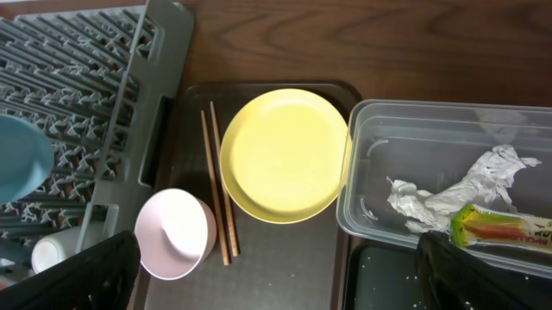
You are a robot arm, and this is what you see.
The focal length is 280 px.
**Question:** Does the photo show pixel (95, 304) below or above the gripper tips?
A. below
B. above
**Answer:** A

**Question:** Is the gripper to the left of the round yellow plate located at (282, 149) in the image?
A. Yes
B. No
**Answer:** A

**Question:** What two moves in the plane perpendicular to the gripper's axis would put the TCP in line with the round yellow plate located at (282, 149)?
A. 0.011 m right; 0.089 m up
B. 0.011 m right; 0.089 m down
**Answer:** B

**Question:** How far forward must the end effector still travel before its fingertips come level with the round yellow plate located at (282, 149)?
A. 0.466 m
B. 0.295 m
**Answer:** B

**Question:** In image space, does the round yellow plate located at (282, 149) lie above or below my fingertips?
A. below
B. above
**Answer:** B

